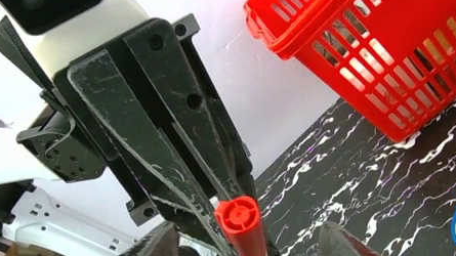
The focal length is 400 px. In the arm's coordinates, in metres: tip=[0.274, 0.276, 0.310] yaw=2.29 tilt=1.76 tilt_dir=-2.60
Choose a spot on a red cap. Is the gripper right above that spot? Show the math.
Red cap: at (242, 226)
Spot straight below the gripper: below the image
Gap right in the image ≈ 0.016 m
Gap up in the image ≈ -0.024 m (as if seen from straight overhead; perspective puts the point's pixel above the landing spot)
Image right, in the arm's axes = (cos(yaw), sin(yaw)) = (cos(2.29), sin(2.29)) = (-0.659, 0.752)
Image up, in the arm's axes = (-sin(yaw), cos(yaw)) = (-0.752, -0.659)
Move = gap right * image right + gap up * image up = 0.016 * (-0.659, 0.752) + (-0.024) * (-0.752, -0.659) = (0.008, 0.028) m
Target = tip + move = (0.274, 0.276) + (0.008, 0.028) = (0.282, 0.304) m
Length of the move = sqrt(0.008^2 + 0.028^2) = 0.029 m
Lined up (within 0.02 m)? 0.029 >= 0.02, so no
